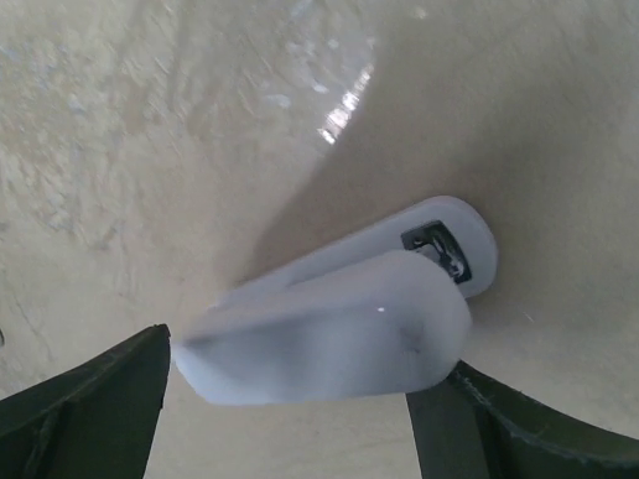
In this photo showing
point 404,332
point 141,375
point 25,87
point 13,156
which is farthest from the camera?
point 13,156

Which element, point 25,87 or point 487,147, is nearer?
point 487,147

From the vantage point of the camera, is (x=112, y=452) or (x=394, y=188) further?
(x=394, y=188)

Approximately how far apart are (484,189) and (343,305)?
0.052 meters

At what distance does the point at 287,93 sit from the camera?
13.7cm

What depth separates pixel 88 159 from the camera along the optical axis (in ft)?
0.598

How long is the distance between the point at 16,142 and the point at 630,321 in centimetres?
22.6

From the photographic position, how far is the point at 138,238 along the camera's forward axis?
0.633 feet

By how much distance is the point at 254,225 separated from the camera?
16.6cm

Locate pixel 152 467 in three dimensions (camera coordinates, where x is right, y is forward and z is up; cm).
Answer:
(-10.4, 29.3, -14.2)

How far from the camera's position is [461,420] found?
9.2 centimetres

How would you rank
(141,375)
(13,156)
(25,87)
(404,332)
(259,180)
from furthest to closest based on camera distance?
(13,156) > (25,87) > (259,180) > (141,375) > (404,332)

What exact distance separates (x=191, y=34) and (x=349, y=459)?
17.7 cm

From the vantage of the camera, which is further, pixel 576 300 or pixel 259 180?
pixel 259 180

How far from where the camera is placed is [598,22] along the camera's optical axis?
0.102 meters

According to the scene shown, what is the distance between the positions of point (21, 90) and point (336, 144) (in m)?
0.126

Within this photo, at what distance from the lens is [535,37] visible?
107 mm

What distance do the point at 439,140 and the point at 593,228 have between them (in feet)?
0.146

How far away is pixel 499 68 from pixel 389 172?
0.126ft

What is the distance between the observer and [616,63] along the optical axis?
0.104m

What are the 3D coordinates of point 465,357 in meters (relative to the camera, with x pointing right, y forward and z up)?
(0.047, 0.157, -0.038)

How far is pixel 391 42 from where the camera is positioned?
12.0 cm

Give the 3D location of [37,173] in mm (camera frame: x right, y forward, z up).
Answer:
(-117, 199, 27)
